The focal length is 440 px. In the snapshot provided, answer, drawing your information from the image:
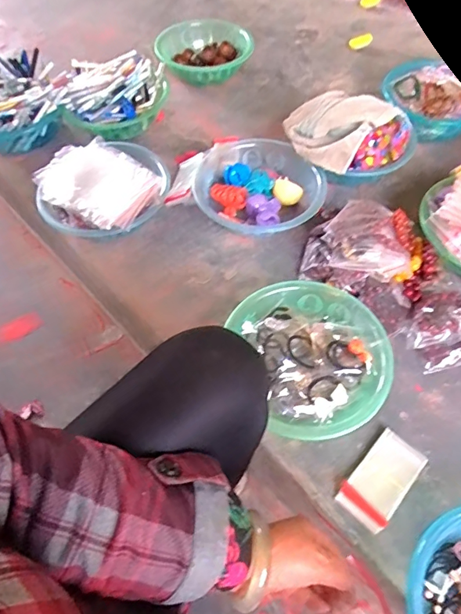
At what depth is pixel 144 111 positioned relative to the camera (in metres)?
0.932

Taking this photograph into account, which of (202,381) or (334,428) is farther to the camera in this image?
(334,428)

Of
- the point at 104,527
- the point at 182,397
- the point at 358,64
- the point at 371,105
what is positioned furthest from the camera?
the point at 358,64

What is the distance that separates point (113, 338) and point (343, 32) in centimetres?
103.0

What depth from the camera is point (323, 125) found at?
2.658ft

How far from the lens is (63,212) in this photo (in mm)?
772

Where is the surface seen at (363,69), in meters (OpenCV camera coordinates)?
(0.329, -0.589, 1.094)

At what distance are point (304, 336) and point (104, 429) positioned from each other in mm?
335

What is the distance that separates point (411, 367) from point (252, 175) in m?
0.449

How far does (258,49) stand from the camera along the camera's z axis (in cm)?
114.1

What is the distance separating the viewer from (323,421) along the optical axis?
58.6 centimetres

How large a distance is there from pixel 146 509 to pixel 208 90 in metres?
0.964

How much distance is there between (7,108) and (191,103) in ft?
1.265

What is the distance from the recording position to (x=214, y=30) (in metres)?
1.112

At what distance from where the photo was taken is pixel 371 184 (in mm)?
879

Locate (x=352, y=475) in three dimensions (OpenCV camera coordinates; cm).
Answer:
(16.3, 22.6, 59.0)

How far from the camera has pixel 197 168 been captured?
0.845 metres

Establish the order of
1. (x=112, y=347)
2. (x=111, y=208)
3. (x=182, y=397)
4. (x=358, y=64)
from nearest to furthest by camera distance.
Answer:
(x=182, y=397)
(x=111, y=208)
(x=112, y=347)
(x=358, y=64)

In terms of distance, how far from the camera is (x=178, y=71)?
986 mm

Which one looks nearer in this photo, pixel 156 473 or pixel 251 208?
pixel 156 473

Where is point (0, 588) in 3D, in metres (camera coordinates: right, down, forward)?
(-0.107, 0.132, 0.206)

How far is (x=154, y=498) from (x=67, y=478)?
69mm

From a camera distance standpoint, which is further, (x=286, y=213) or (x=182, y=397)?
(x=286, y=213)
